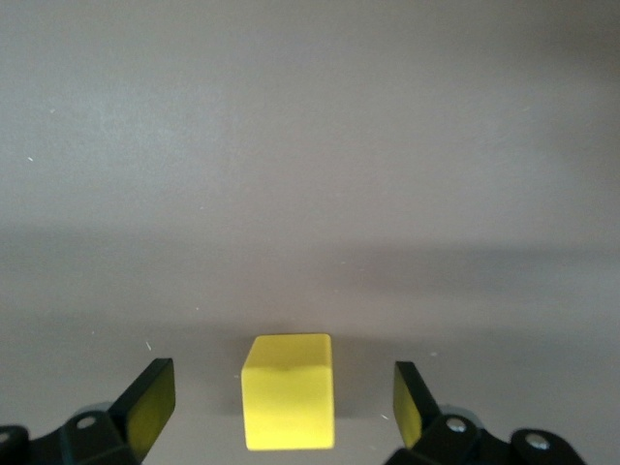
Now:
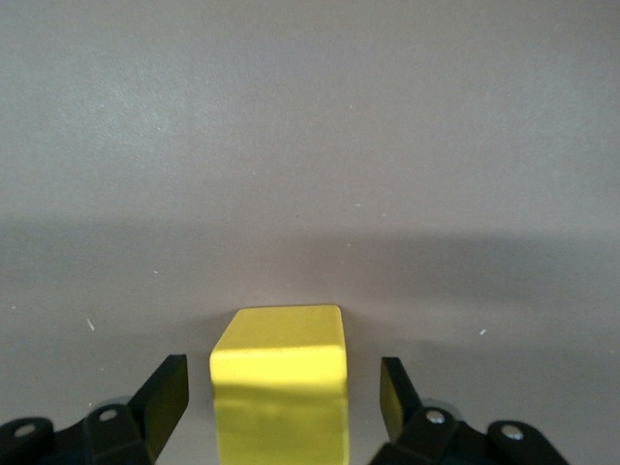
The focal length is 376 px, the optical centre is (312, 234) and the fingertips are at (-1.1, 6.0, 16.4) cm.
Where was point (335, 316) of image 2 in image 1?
[325, 342]
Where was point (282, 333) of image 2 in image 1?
[288, 355]
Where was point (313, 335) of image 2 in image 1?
[308, 357]
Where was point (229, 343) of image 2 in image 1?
[252, 362]
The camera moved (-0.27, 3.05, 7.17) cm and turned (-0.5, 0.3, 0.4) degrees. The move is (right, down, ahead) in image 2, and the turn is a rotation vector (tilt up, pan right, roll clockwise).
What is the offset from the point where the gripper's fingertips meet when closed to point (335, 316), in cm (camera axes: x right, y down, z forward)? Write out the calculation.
Match in image 1: (325, 342)
Lens distortion: small, but there's too little parallax to triangulate reliably
Depth ≈ 16.8 cm
Right of the camera = (x - centre x) · depth / focal length = (335 - 312) · 16.8 / 376 = 1.0 cm
Down from the camera = (y - centre y) · depth / focal length = (316 - 234) · 16.8 / 376 = 3.7 cm
From the fingertips = (right, down, depth) - fingertips = (1.0, 3.7, 16.8) - (-1.1, 6.0, 16.4) = (2.1, -2.3, 0.4) cm
Between the fingers? no
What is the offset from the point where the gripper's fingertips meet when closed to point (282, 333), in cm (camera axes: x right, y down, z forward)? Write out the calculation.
Match in image 1: (288, 355)
Lens distortion: small
Corrected for the turn = (288, 355) rotated by (0.5, -0.3, -0.4) degrees = (287, 352)
Parallax in y = 352 - 333 = 19 px
Pixels from centre = 352 - 234 = 118 px
Depth = (focal length · move down - pixels from centre · move ahead) / parallax = (376 · 3.05 - 118 · 7.17) / 19 = (1146.8 - 846.06) / 19 = 300.74 / 19 = 15.8 cm
Right of the camera = (x - centre x) · depth / focal length = (282 - 312) · 15.8 / 376 = -1.3 cm
Down from the camera = (y - centre y) · depth / focal length = (333 - 234) · 15.8 / 376 = 4.2 cm
From the fingertips = (right, down, depth) - fingertips = (-1.3, 4.2, 15.8) - (-1.1, 6.0, 16.4) = (-0.2, -1.8, -0.6) cm
Between the fingers? maybe
